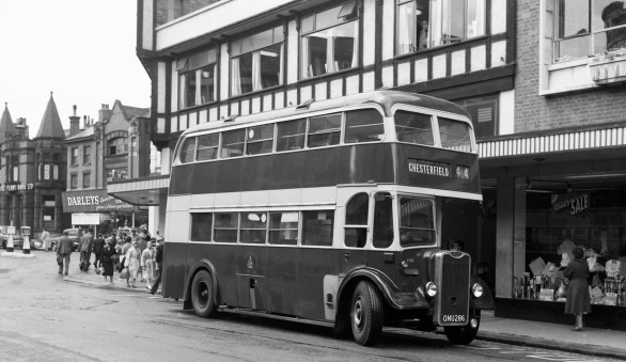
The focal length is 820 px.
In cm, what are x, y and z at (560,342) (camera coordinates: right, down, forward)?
(426, 278, 1410)

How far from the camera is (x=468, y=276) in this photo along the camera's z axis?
13150mm

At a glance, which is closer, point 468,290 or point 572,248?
point 468,290

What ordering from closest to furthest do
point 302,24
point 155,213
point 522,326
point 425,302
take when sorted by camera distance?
point 425,302
point 522,326
point 302,24
point 155,213

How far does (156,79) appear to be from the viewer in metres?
30.7

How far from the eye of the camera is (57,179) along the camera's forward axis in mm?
76438

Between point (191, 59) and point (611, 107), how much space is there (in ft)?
56.6

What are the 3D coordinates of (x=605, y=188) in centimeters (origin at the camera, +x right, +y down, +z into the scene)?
(588, 15, 1648)

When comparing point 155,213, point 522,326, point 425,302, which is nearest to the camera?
point 425,302

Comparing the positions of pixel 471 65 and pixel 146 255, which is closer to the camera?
pixel 471 65

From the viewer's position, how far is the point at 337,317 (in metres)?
13.5

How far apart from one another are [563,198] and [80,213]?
54.7m

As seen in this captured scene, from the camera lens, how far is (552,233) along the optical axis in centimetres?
1761

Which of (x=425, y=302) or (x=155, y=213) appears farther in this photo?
(x=155, y=213)

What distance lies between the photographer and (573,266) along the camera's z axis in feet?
51.3

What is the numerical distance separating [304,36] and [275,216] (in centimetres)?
1024

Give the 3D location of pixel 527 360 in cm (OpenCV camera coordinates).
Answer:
(314, 263, 1202)

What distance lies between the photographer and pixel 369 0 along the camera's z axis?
21962 mm

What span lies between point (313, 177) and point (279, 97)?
436 inches

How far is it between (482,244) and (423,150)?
6678 mm

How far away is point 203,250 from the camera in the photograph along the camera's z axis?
17299 mm

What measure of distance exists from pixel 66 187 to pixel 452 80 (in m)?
59.9

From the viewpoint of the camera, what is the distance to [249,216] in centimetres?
1602
